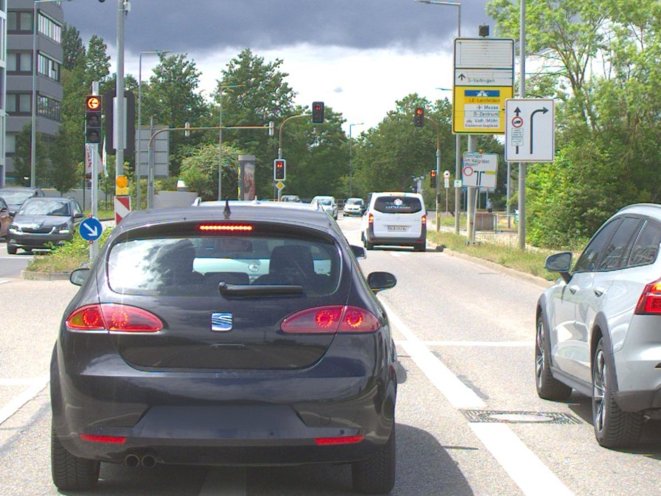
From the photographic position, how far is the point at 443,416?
13.5 m

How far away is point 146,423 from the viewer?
30.1 feet

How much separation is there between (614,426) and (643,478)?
3.34 feet

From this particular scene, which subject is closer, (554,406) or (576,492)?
(576,492)

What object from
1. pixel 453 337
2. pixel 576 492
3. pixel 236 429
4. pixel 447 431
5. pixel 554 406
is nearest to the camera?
pixel 236 429

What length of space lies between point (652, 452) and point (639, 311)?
0.84 meters

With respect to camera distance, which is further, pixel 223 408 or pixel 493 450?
pixel 493 450

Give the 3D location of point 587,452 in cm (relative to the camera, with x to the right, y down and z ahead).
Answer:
(156, 123, 1180)

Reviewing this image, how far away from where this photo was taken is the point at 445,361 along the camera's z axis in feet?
60.3

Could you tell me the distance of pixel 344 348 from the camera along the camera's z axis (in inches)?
363

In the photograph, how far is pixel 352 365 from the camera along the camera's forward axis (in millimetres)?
9229

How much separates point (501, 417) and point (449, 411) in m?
0.48

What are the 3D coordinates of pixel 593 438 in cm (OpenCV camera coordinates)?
(168, 121, 1246)

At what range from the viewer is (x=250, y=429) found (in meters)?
9.08

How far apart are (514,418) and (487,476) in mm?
2992

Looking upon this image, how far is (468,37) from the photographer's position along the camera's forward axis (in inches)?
2773

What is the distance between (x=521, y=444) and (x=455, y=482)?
1.67 m

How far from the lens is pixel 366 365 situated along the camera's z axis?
9273 mm

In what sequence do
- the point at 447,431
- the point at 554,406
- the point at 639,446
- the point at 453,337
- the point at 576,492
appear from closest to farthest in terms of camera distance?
the point at 576,492
the point at 639,446
the point at 447,431
the point at 554,406
the point at 453,337

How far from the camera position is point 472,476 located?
1072cm

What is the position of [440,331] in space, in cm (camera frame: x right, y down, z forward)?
(126, 96, 2245)

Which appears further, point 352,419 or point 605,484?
point 605,484

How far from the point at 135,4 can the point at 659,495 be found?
3323cm
